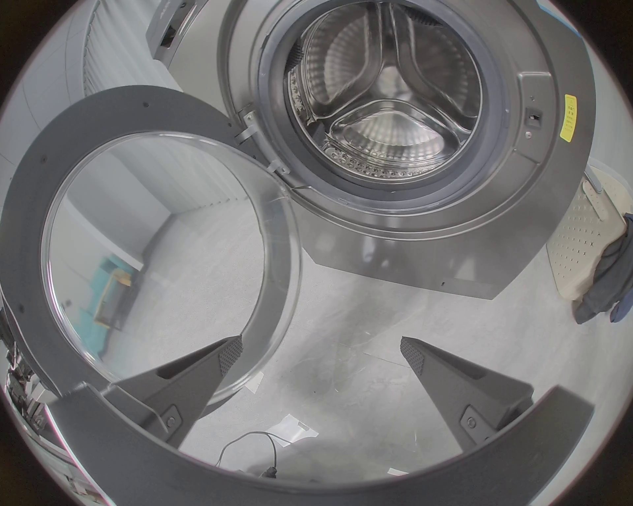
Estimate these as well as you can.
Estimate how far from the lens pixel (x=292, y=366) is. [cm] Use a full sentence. Along the camera's viewing axis, pixel (x=292, y=366) is 48.7 centimeters out.
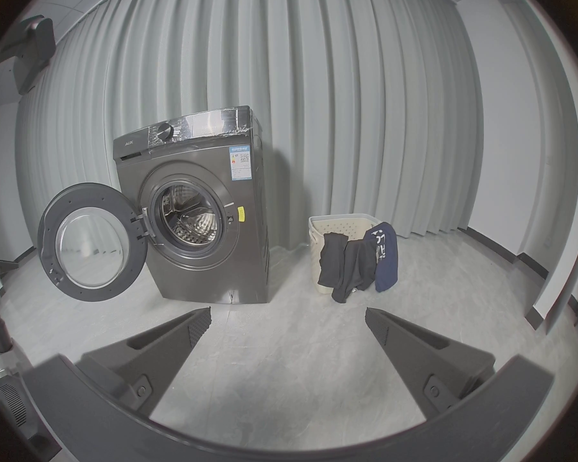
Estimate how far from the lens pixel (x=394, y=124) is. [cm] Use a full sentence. Along the camera's viewing axis, pixel (x=394, y=124) is 95.0 centimeters out.
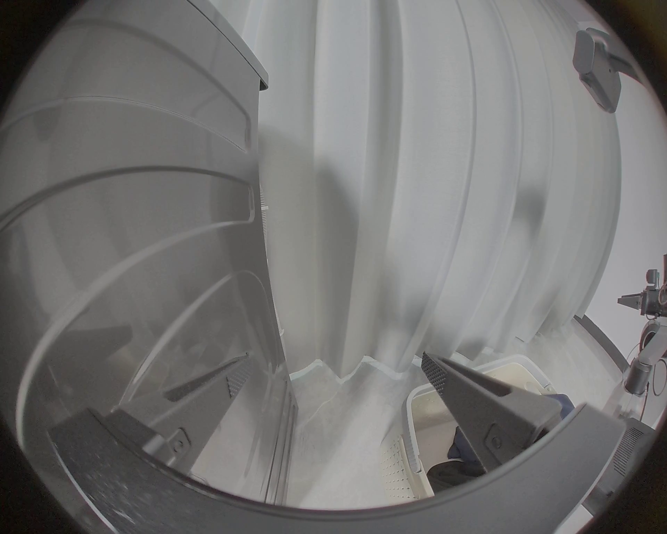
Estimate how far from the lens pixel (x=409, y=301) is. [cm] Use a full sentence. Along the camera's viewing axis, pixel (x=409, y=301) is 51.4 centimeters out.
